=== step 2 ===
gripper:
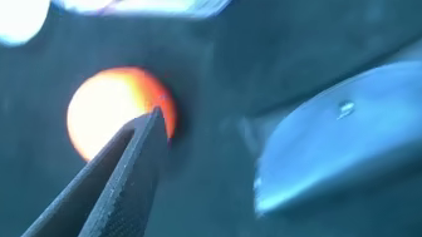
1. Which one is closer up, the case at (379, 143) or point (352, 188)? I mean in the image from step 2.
the case at (379, 143)
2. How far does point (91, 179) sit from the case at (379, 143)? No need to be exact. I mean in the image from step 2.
18 centimetres
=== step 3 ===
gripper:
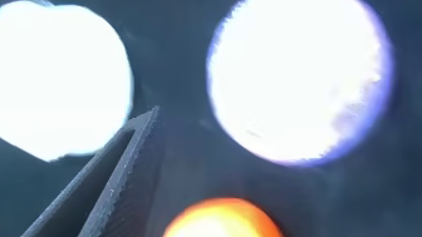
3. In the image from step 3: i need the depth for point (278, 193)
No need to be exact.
26 centimetres
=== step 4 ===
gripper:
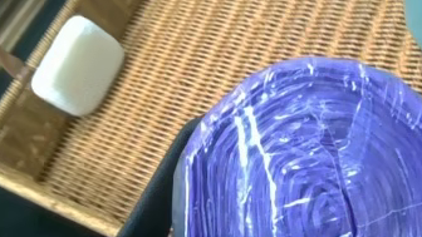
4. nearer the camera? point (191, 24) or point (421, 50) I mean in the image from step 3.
point (421, 50)
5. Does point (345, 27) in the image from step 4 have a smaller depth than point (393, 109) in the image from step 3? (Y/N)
N
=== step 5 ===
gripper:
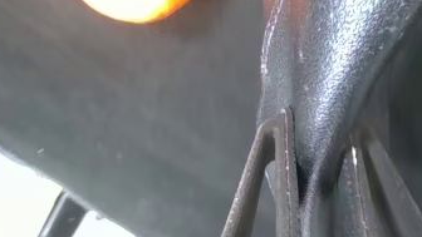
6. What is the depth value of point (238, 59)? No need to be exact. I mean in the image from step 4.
37 centimetres
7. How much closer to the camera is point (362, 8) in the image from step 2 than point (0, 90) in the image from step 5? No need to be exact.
12 centimetres
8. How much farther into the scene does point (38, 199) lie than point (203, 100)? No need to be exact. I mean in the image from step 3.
6 centimetres
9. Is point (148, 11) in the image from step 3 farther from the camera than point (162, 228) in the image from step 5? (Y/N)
N
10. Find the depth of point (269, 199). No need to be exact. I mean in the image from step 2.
27 centimetres
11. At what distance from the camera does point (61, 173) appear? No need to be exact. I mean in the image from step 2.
41 centimetres
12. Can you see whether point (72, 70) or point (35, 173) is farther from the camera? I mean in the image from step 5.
point (35, 173)
